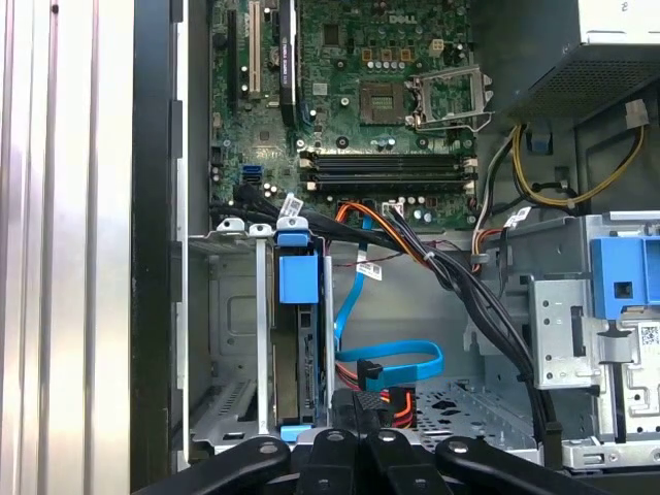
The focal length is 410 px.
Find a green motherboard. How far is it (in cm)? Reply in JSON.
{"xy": [361, 93], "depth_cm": 38.1}
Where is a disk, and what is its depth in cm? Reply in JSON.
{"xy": [297, 352], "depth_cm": 23.0}
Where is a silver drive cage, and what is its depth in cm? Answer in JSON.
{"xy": [222, 341], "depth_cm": 37.2}
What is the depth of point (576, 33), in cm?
24.9
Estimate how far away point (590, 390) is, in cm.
23.5
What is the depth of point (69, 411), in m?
0.362
